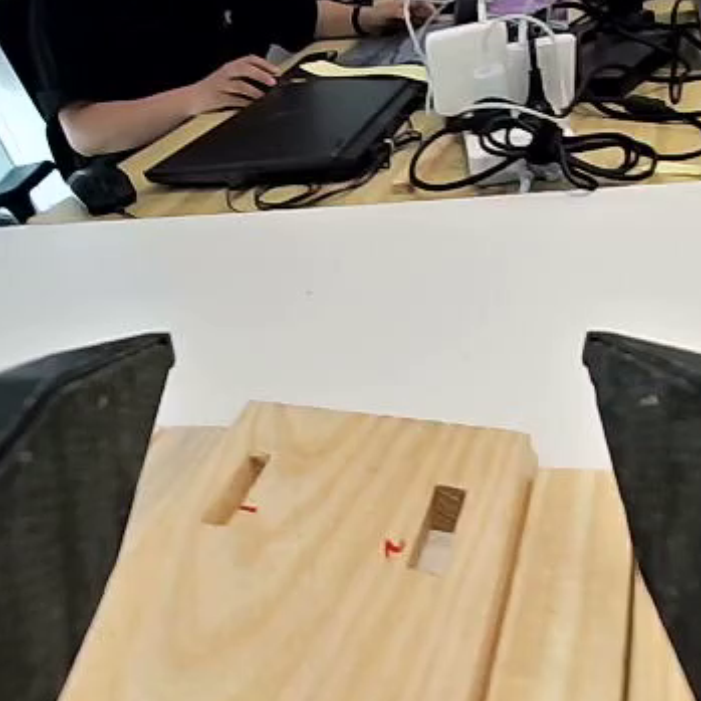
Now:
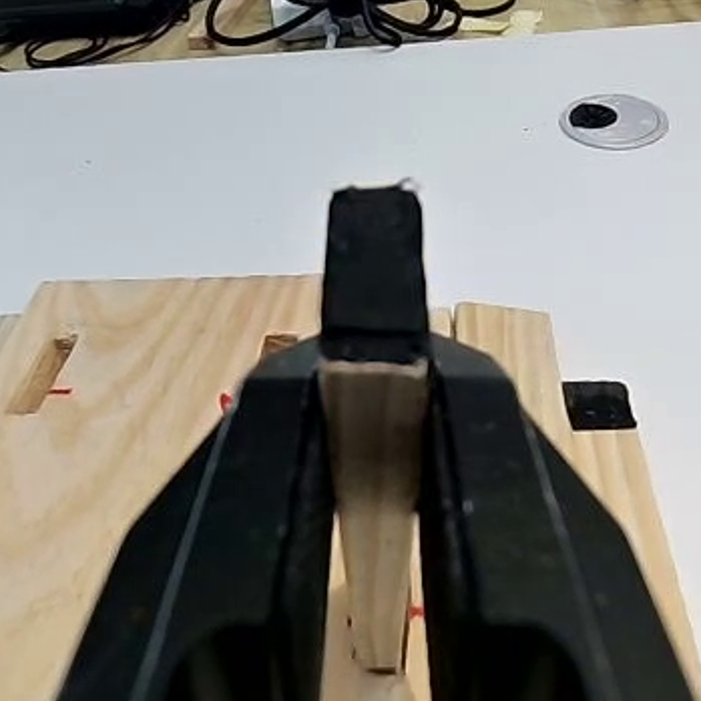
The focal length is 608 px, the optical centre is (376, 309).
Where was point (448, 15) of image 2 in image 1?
[645, 160]
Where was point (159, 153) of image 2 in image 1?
[369, 288]
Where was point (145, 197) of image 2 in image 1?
[358, 329]
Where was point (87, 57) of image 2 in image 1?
[304, 200]
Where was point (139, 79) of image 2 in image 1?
[350, 221]
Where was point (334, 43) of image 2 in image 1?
[528, 187]
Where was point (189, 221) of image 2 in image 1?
[399, 354]
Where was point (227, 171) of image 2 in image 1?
[432, 307]
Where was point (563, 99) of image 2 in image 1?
out of view
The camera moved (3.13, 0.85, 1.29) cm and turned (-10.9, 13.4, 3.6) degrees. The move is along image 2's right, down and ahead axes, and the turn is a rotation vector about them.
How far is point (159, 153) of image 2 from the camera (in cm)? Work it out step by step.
Same point in image 1: (369, 288)
Lens distortion: small
With the camera's turn undone = (369, 288) rotated by (10.9, -13.4, -3.6) degrees = (216, 172)
Disparity in x = 216 - 159 = 57 px
Pixels from centre = 216 - 376 = -160 px
Depth = (focal length * move right - pixels from centre * move ahead) / disparity = (608 * 3.13 - (-160) * 1.29) / 57 = (1903.04 - (-206.4)) / 57 = 2109.44 / 57 = 37.0 cm
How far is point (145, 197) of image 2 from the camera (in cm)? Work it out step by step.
Same point in image 1: (358, 329)
Lens distortion: small
With the camera's turn undone = (358, 329) rotated by (10.9, -13.4, -3.6) degrees = (208, 217)
Disparity in x = 208 - 145 = 63 px
Pixels from centre = 208 - 376 = -168 px
Depth = (focal length * move right - pixels from centre * move ahead) / disparity = (608 * 3.13 - (-168) * 1.29) / 63 = (1903.04 - (-216.72)) / 63 = 2119.76 / 63 = 33.6 cm
